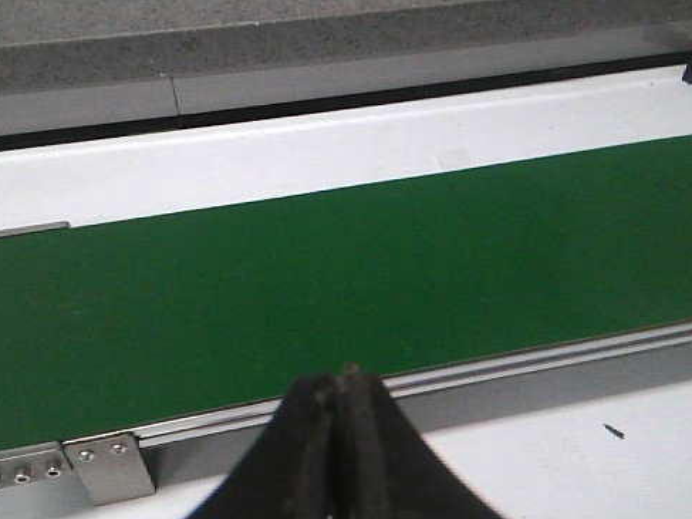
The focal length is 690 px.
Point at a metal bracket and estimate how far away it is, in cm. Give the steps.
Location: (110, 467)
Endpoints: (79, 474), (143, 462)
Size in pixels = sqrt((143 - 79)^2 + (474 - 462)^2) = 65 px
Physical size: about 3.2 cm
Depth = focal length * physical size / size in pixels = 690 * 3.2 / 65 = 34.0 cm
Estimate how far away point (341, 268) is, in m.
0.42
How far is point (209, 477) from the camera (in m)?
0.40
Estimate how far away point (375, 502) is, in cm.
8.0
